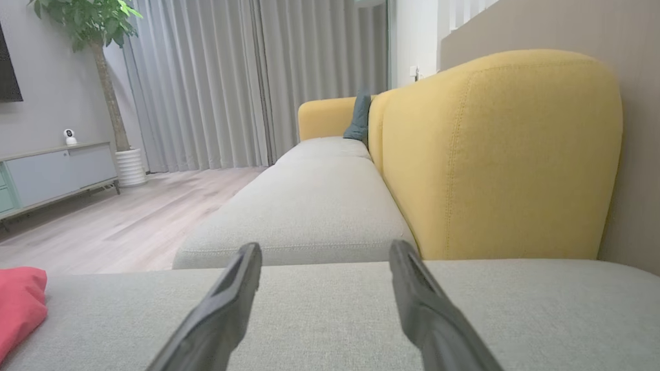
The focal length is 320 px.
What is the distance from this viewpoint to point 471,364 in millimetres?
62

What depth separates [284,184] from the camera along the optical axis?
1101 millimetres

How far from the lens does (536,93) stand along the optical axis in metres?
0.529

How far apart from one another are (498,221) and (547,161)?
123mm

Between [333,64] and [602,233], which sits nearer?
[602,233]

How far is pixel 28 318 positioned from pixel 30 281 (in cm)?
8.4

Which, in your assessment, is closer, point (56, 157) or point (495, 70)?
point (495, 70)

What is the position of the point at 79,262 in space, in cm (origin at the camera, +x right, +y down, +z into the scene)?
(-125.0, 37.6, 149.1)

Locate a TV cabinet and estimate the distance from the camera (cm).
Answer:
(4, 183), 194.7 cm

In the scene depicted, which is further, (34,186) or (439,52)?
(34,186)

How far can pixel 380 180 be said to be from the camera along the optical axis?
1.176m

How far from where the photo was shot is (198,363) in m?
0.064

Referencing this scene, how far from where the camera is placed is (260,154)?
12.968 ft

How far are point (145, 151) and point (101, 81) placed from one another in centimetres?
106.2

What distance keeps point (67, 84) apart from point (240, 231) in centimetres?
331.9

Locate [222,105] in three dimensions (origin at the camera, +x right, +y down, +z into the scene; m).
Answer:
(-1.287, -0.941, 3.889)

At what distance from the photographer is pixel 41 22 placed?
9.006 ft

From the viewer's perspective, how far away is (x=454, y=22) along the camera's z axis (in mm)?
1707
